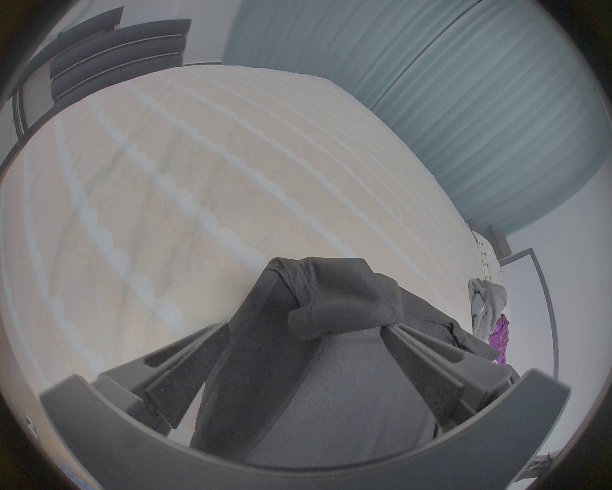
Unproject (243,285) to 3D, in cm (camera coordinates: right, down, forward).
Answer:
(-5.0, 3.3, 12.7)

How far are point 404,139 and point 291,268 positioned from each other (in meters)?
1.429

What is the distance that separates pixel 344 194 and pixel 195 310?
0.756 feet

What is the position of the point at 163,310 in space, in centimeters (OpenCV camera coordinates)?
(-10.1, 4.7, 9.1)

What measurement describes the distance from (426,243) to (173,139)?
1.569 feet

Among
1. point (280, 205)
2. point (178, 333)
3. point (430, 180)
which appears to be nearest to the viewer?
point (178, 333)

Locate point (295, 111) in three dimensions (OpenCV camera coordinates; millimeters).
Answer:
(-23, -286, 296)

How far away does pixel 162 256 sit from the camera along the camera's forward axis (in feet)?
0.339

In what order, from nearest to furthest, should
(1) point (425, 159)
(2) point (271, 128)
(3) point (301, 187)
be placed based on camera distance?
(3) point (301, 187) < (2) point (271, 128) < (1) point (425, 159)

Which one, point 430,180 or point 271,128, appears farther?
point 430,180

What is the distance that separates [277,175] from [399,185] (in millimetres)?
347

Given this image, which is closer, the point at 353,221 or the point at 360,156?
the point at 353,221

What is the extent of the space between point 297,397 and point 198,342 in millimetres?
94

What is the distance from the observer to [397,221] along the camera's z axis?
29.0cm

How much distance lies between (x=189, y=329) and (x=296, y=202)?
0.161 meters

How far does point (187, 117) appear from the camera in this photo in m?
0.164

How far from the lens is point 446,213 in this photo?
1.937 ft

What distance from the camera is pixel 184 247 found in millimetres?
115

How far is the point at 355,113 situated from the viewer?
21.57 inches

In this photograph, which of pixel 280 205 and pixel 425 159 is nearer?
pixel 280 205

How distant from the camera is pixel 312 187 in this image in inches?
8.30

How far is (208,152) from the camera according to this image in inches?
6.26

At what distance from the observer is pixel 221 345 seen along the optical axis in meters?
0.079
